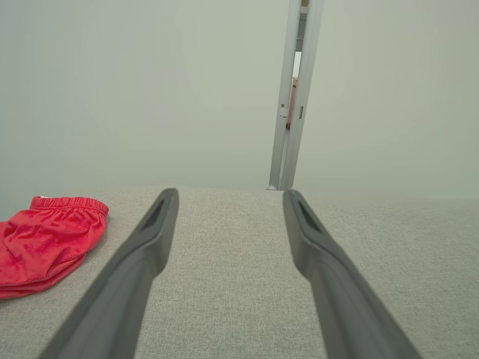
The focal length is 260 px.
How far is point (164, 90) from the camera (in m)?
0.745
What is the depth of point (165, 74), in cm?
72.9
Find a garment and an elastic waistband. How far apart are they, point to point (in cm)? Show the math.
Garment: pixel (5, 259), depth ≈ 27.4 cm
Elastic waistband: pixel (43, 203), depth ≈ 35.9 cm
Gap across the image ≈ 5.7 cm
Depth gap = 35.9 − 27.4 = 8.5 cm
Distance = √(gap across the image² + depth gap²) = √(5.7² + 8.5²) = 10.2 cm
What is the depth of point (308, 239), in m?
0.084
